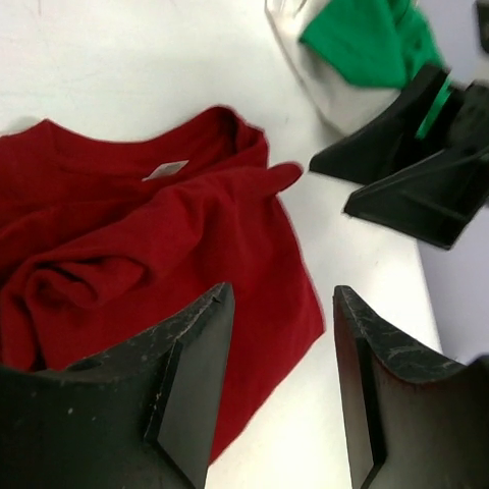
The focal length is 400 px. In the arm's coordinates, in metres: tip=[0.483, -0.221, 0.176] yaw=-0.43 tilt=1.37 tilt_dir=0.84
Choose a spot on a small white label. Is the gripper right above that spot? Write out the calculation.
Small white label: pixel (168, 168)
Where the gripper would land: (97, 320)
Error right in the image ≈ 0.036 m
Error up in the image ≈ 0.111 m
Image right, in the arm's axes = (cos(yaw), sin(yaw)) = (cos(-0.43), sin(-0.43)) = (0.909, -0.417)
Image up, in the arm's axes = (-sin(yaw), cos(yaw)) = (0.417, 0.909)
Move = error right * image right + error up * image up = 0.036 * (0.909, -0.417) + 0.111 * (0.417, 0.909) = (0.079, 0.086) m
Target = tip + move = (0.483, -0.221) + (0.079, 0.086) = (0.562, -0.135) m
Length of the move = sqrt(0.079^2 + 0.086^2) = 0.117 m
Lined up (within 0.02 m)? 0.117 >= 0.02, so no
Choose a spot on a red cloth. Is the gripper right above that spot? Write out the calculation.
Red cloth: pixel (94, 252)
Where the gripper would land: (97, 320)
Error right in the image ≈ -0.025 m
Error up in the image ≈ 0.026 m
Image right, in the arm's axes = (cos(yaw), sin(yaw)) = (cos(-0.43), sin(-0.43)) = (0.909, -0.417)
Image up, in the arm's axes = (-sin(yaw), cos(yaw)) = (0.417, 0.909)
Move = error right * image right + error up * image up = -0.025 * (0.909, -0.417) + 0.026 * (0.417, 0.909) = (-0.012, 0.034) m
Target = tip + move = (0.483, -0.221) + (-0.012, 0.034) = (0.471, -0.187) m
Length of the move = sqrt((-0.012)^2 + 0.034^2) = 0.036 m
Lined up (within 0.02 m)? 0.036 >= 0.02, so no
